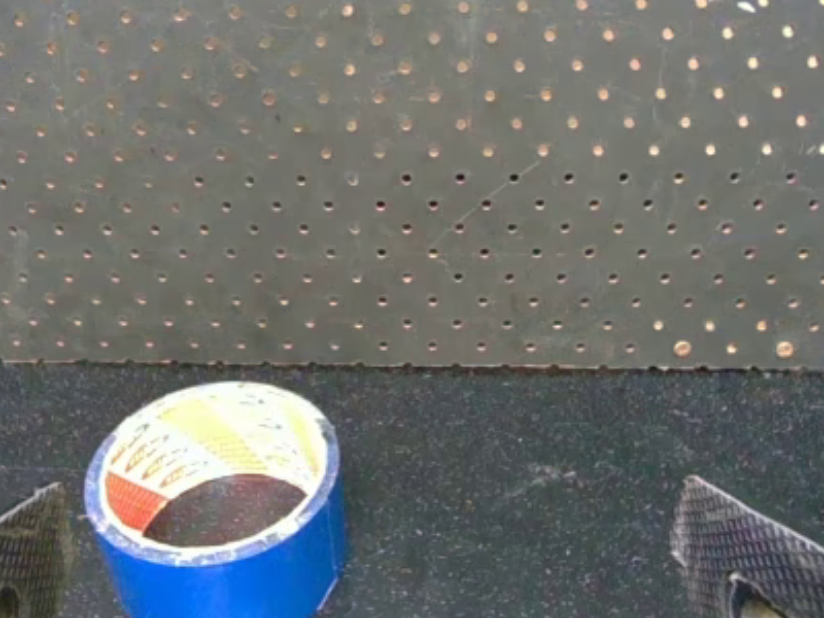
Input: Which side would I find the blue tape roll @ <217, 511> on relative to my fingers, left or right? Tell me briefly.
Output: I'd say left.
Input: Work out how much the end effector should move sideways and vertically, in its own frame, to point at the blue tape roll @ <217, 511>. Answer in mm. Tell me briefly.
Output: It's 70 mm left and 149 mm down.
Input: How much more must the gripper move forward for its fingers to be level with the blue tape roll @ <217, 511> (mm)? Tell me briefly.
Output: Around 133 mm forward.
